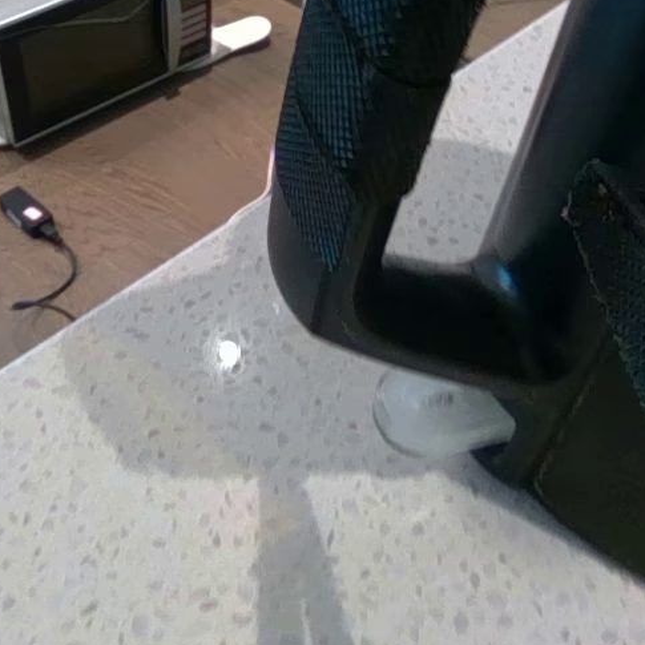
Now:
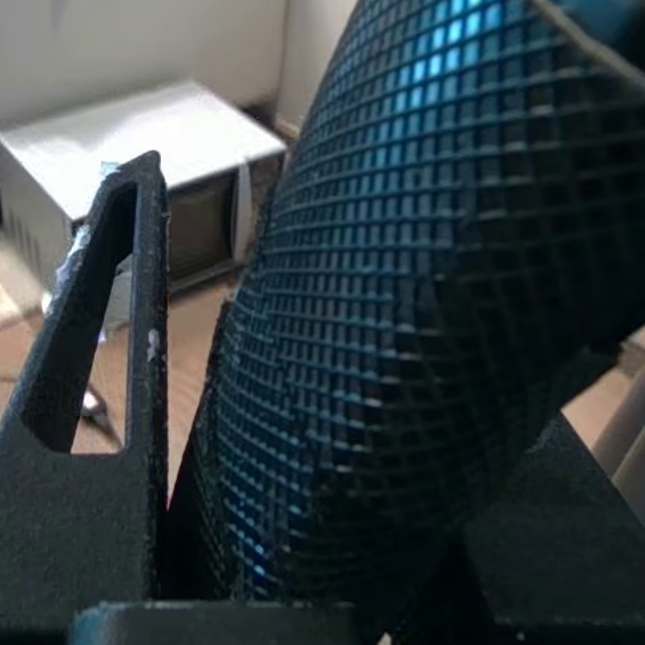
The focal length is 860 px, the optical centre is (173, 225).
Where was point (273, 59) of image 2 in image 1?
out of view
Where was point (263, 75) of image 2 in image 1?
out of view
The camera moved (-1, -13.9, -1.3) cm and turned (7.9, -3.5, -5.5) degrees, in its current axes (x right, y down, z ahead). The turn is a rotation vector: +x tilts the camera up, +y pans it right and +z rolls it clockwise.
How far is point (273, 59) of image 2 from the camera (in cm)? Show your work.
In image 1: out of view, so can't triangulate
Estimated depth ≈ 204.6 cm
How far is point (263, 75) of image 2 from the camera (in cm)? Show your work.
In image 1: out of view, so can't triangulate
Estimated depth ≈ 205.4 cm
